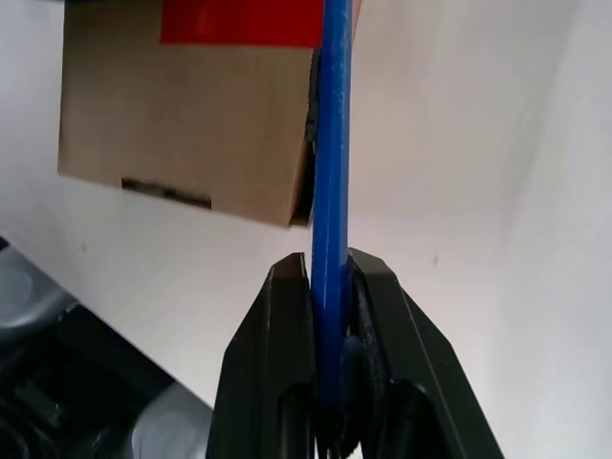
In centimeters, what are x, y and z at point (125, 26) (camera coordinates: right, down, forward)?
(-5.9, -6.7, 12.6)

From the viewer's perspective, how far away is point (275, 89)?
0.122m

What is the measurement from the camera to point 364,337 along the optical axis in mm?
67

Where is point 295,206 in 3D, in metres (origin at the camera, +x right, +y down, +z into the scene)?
(-0.002, -0.007, 0.127)

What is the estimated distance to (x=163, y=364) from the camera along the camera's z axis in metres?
0.217

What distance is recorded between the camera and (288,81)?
0.394 feet

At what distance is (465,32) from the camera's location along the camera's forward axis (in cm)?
15.8

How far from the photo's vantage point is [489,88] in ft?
0.526

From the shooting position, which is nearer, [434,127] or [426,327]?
[426,327]

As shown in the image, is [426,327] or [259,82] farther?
[259,82]

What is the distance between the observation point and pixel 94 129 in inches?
5.35

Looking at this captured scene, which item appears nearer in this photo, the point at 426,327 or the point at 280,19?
the point at 426,327

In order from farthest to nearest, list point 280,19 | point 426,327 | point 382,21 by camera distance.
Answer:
point 382,21 → point 280,19 → point 426,327

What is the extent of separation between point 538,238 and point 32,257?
27.1 centimetres

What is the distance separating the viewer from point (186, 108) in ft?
0.429

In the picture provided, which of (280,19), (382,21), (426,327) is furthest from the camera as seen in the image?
(382,21)

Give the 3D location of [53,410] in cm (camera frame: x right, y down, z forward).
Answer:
(-21.5, 16.0, 32.3)

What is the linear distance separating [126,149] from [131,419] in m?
0.313

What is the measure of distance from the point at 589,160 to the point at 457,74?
66 millimetres

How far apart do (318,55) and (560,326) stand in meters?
0.166

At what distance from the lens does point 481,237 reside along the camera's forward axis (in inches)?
6.78

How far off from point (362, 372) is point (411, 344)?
0.010 m

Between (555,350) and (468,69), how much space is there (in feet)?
0.442
